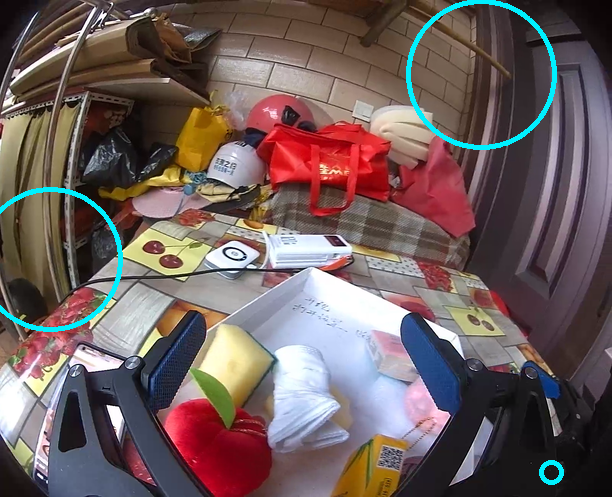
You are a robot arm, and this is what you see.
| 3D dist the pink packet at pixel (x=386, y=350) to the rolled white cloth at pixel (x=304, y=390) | 0.11 m |
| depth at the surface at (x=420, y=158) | 0.73 m |
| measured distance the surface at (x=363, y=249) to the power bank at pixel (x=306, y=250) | 0.22 m |
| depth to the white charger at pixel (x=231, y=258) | 0.35 m |
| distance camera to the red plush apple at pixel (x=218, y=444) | 0.08 m |
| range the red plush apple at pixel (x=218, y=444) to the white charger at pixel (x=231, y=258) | 0.29 m |
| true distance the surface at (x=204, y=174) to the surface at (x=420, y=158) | 0.77 m |
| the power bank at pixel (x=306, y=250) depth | 0.41 m |
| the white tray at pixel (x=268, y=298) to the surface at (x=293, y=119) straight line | 0.65 m |
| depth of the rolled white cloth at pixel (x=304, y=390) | 0.13 m |
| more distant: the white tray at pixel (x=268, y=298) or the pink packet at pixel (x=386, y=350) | The white tray |
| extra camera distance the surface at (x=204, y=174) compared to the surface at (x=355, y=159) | 0.12 m |
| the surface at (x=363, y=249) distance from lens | 0.57 m |
